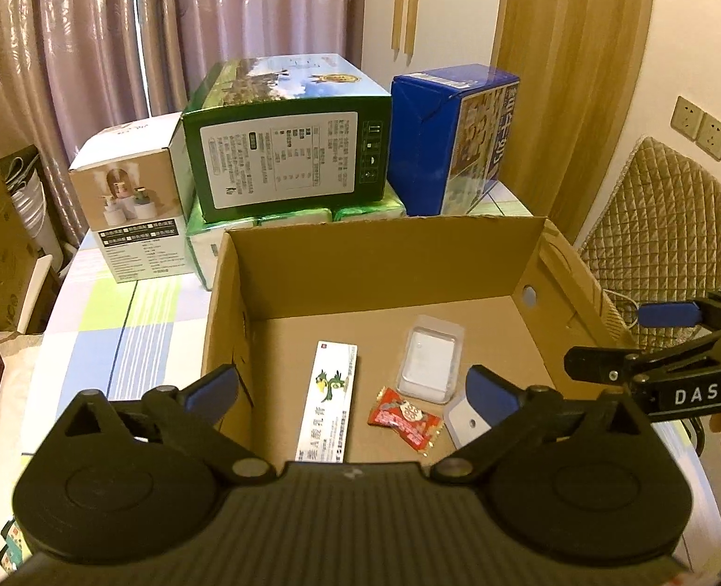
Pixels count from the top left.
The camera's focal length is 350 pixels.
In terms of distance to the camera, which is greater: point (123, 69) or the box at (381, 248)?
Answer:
point (123, 69)
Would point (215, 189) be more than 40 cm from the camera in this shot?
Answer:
no
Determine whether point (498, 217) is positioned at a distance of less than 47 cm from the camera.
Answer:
yes
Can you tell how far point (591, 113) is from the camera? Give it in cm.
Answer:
62.1
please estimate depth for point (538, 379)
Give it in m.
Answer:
0.352
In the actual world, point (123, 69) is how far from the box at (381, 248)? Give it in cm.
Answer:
126.6
